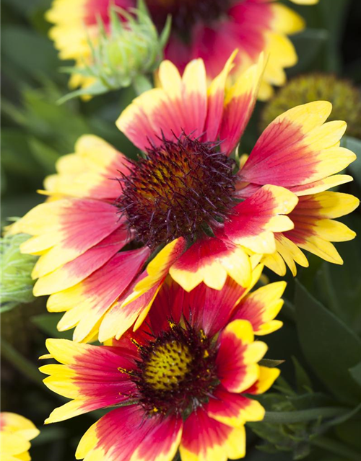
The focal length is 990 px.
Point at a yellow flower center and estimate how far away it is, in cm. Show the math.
Location: (167, 365)
Edge pixels: (151, 385), (184, 344)
Apparent size = √((184 − 151)² + (385 − 344)²) = 53 px
Actual size ≈ 1.1 cm
Depth = focal length × actual size / apparent size = 990 × 1.1 / 53 = 20.5 cm
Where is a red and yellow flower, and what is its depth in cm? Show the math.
Location: (185, 198)
Edge pixels: (35, 267), (341, 135)
Apparent size = √((341 − 35)² + (267 − 135)²) = 333 px
Actual size ≈ 7.4 cm
Depth = focal length × actual size / apparent size = 990 × 7.4 / 333 = 22.0 cm
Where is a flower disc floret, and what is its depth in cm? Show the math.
Location: (177, 190)
Edge pixels: (128, 222), (229, 158)
Apparent size = √((229 − 128)² + (222 − 158)²) = 120 px
Actual size ≈ 2.7 cm
Depth = focal length × actual size / apparent size = 990 × 2.7 / 120 = 22.3 cm
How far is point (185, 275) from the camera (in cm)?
19.4
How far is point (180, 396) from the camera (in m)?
0.20
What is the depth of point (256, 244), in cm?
19.2
